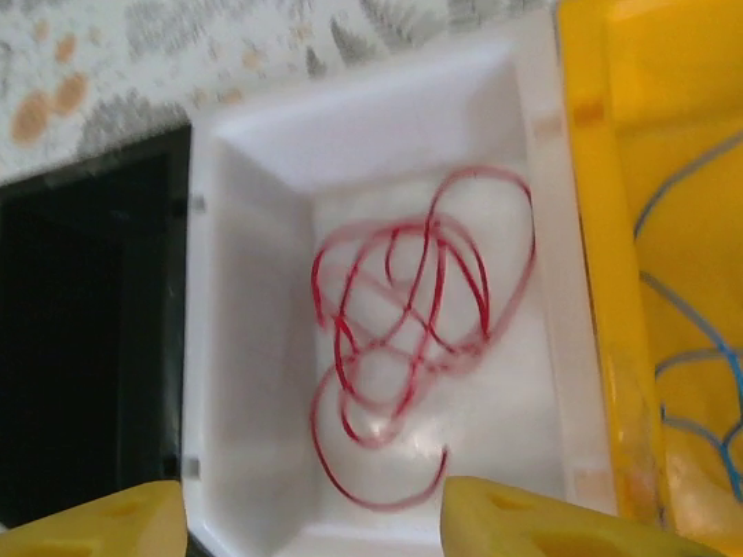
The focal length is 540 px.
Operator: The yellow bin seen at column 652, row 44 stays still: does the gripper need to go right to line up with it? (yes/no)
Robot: yes
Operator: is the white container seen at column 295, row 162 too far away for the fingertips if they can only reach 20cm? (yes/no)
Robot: no
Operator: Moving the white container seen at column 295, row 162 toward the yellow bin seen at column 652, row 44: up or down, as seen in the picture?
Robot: up
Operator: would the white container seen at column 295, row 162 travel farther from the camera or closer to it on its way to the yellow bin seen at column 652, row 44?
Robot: closer
